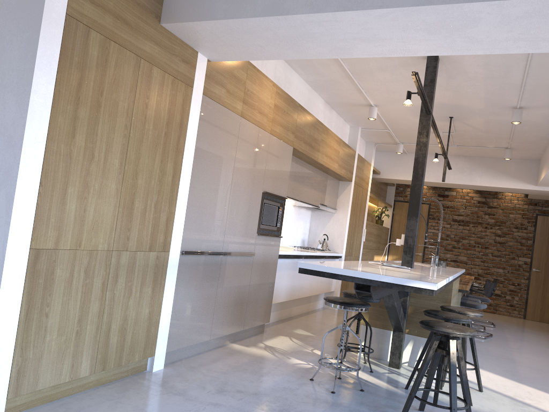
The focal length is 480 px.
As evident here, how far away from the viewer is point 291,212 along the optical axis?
6854 mm

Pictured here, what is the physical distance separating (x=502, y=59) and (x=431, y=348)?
2.77 m

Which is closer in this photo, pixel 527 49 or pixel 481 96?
pixel 527 49

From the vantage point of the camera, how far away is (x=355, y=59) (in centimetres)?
473

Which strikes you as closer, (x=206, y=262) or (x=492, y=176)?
(x=206, y=262)

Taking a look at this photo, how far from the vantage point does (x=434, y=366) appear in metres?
3.13

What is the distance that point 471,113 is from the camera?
5966mm

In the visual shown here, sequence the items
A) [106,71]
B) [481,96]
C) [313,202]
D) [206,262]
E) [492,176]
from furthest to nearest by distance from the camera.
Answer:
[492,176] > [313,202] > [481,96] > [206,262] > [106,71]

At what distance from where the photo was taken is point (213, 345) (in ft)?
13.5

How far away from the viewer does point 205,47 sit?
3247 mm

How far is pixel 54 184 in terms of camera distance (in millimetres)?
2371

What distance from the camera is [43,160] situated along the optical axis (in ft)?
7.54

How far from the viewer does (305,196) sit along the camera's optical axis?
6151mm

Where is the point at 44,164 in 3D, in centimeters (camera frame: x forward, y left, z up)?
(231, 112, 23)

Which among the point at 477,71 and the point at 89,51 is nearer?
the point at 89,51

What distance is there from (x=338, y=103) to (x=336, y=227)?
79.3 inches

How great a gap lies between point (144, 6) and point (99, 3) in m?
0.36

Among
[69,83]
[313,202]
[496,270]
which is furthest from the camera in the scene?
[496,270]

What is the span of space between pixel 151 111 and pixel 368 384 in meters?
2.56

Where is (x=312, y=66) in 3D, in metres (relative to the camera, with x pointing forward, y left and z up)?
(5.08, -0.40, 1.57)

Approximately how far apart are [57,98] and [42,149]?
27 centimetres

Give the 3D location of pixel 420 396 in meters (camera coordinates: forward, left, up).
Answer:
(3.53, -1.09, -1.36)

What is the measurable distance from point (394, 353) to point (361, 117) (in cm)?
370
